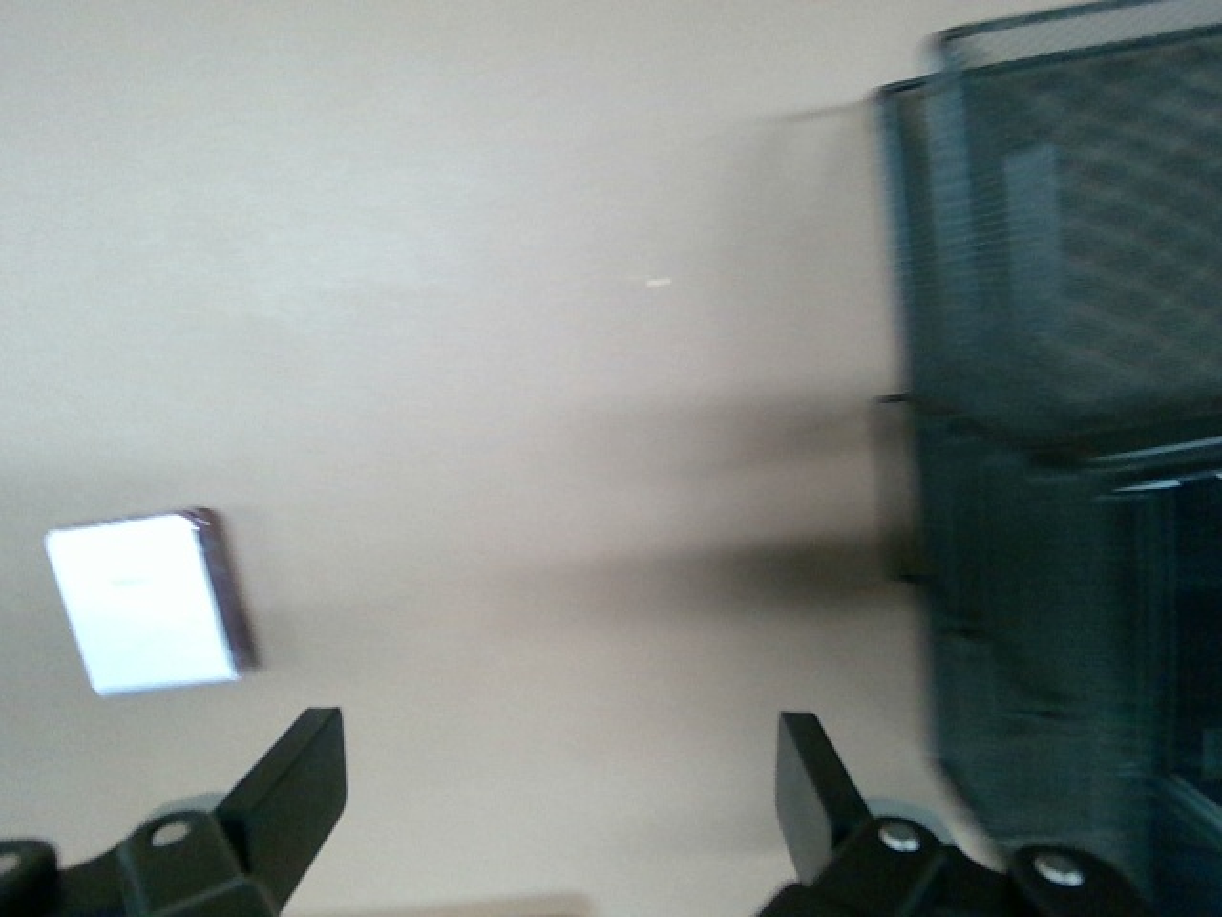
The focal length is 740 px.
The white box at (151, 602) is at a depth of 36 cm.
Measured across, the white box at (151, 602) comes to 8 cm.
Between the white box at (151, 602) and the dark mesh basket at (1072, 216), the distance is 47 cm.
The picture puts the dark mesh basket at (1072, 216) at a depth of 33 cm.
